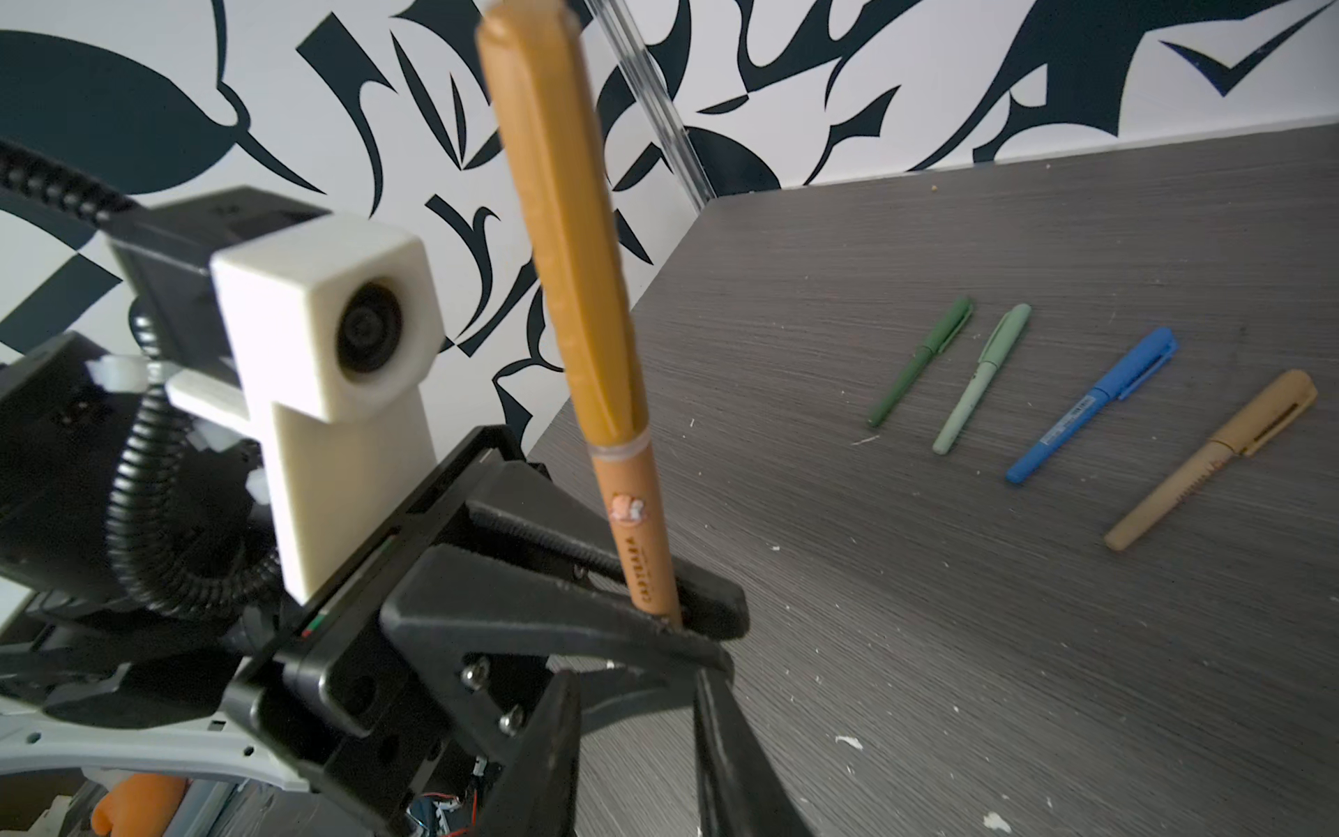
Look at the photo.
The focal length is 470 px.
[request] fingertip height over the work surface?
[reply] 11.0 inches
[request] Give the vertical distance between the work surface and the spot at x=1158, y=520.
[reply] 0.0 inches
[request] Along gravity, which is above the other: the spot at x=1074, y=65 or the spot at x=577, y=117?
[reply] The spot at x=577, y=117
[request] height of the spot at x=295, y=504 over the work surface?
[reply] 13.1 inches
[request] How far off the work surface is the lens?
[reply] 14.4 inches
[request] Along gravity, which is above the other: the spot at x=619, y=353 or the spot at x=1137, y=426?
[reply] The spot at x=619, y=353
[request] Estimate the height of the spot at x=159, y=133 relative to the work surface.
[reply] 18.9 inches
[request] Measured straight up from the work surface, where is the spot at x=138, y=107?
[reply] 19.7 inches
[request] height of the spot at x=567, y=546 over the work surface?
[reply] 11.0 inches
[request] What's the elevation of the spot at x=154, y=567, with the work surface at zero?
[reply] 13.3 inches
